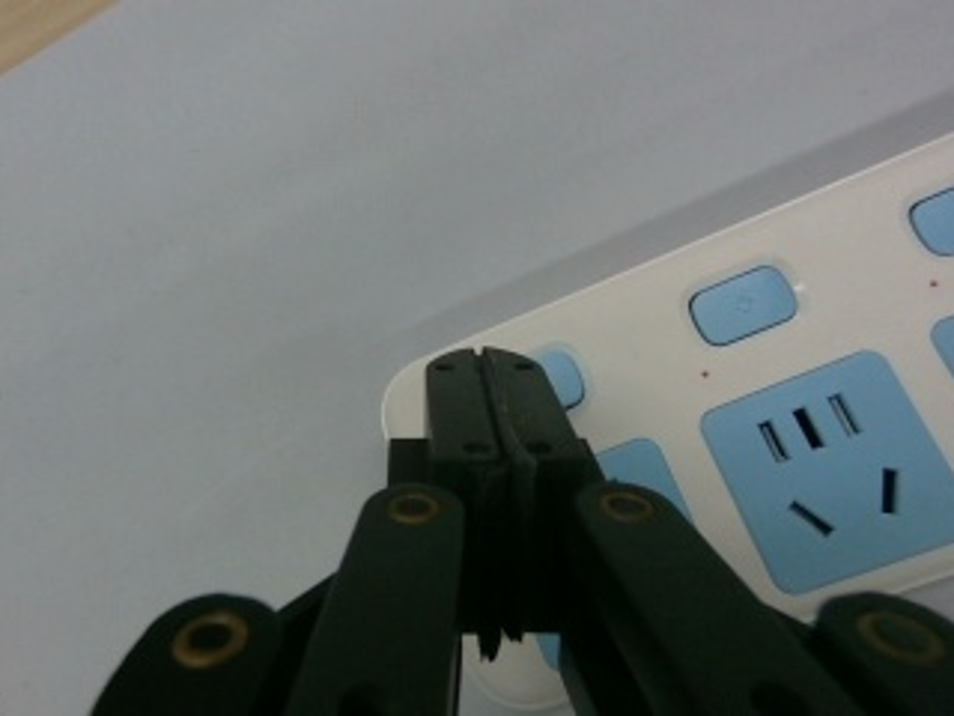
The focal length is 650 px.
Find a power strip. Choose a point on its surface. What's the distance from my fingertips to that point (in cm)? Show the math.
Where the fingertips would meet: at (481, 401), depth ≈ 11.4 cm
Power strip: at (800, 371), depth ≈ 11.7 cm
Forward = object depth − fingertip depth = 11.7 − 11.4 = 0.3 cm
Right of the fingertips ≈ 5.8 cm
Down from the fingertips ≈ -0.5 cm
Total distance = √(forward² + right² + down²) = √(0.3² + 5.8² + (-0.5)²) = 5.8 cm
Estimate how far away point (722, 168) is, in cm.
15.9
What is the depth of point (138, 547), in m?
0.175
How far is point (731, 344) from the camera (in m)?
0.121
